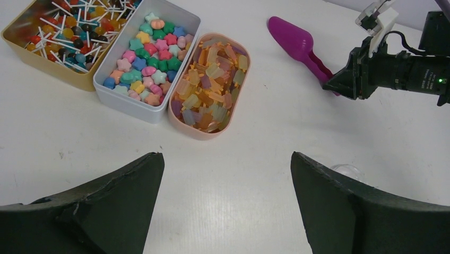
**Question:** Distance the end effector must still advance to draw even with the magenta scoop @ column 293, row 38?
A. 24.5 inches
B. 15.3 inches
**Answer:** B

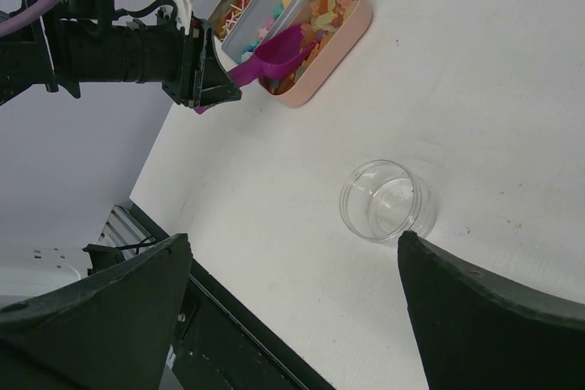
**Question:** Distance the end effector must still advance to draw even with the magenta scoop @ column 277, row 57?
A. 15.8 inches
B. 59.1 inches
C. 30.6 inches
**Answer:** A

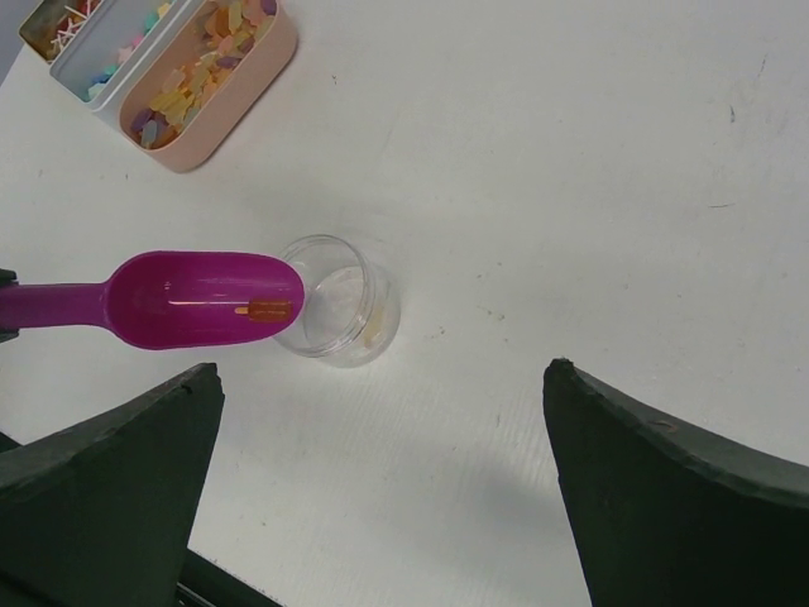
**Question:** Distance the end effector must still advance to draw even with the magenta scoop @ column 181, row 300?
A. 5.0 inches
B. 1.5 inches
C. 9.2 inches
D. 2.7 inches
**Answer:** A

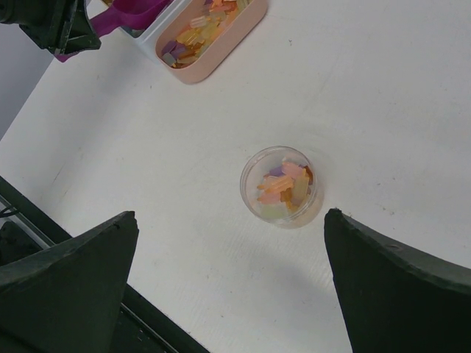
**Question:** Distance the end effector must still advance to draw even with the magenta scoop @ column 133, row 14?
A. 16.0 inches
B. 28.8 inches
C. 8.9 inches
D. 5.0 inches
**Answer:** A

